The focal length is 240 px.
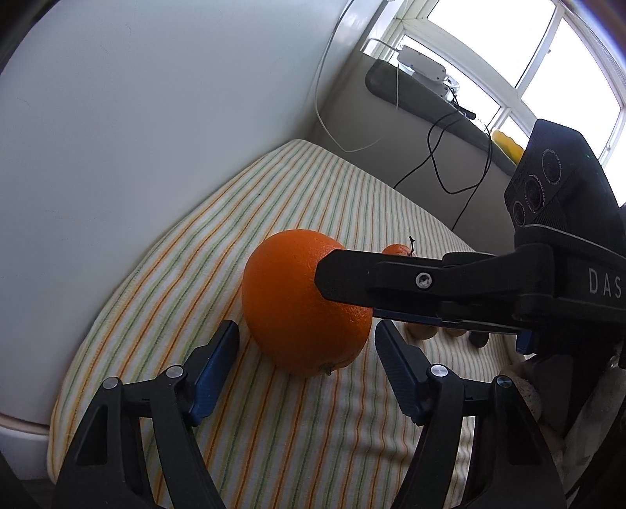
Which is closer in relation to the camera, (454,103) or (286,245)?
(286,245)

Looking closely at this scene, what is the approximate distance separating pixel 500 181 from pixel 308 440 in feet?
2.033

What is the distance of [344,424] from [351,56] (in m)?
0.559

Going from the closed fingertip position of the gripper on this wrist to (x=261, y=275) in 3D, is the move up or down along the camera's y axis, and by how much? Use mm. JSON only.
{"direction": "up", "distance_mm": 29}

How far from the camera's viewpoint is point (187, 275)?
133mm

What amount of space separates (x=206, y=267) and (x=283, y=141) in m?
0.232

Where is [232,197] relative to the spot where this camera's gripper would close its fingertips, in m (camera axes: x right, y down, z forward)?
(-0.064, -0.088, 0.061)

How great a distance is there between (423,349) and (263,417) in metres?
0.134

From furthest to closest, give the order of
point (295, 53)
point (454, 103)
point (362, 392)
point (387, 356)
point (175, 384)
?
point (454, 103) > point (295, 53) > point (362, 392) > point (387, 356) > point (175, 384)

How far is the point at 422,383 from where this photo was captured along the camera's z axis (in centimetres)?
6.6

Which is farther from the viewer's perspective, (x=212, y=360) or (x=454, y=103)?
(x=454, y=103)

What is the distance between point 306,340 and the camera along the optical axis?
0.091 metres

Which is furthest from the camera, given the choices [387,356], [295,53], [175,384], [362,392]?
[295,53]

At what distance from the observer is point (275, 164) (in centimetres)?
25.2

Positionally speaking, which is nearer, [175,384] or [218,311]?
[175,384]

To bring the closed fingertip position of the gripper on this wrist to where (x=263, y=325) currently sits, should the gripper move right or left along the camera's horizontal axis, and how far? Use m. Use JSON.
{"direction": "left", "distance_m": 0.018}

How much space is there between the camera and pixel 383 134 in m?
0.436

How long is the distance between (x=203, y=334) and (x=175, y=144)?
4.04 inches

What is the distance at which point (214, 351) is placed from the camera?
0.086 m

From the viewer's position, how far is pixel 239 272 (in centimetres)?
15.0

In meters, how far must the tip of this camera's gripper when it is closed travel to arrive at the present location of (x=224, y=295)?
0.051

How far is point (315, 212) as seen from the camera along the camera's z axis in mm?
224

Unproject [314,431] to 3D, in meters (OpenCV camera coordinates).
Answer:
(0.003, 0.087, 0.100)

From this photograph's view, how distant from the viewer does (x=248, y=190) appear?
20.5 centimetres

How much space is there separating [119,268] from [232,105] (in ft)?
0.408

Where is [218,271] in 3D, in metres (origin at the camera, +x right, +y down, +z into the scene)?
(-0.056, 0.007, 0.144)

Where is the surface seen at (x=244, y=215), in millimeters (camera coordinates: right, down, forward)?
(-50, -36, 184)
